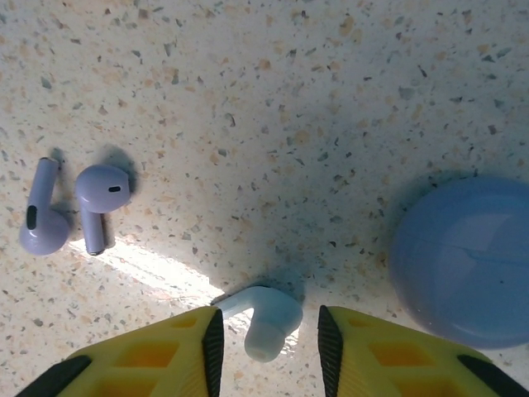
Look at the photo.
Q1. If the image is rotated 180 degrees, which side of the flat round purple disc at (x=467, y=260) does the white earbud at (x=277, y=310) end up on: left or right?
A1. right

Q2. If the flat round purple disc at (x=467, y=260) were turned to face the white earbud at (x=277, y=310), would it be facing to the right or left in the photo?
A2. left

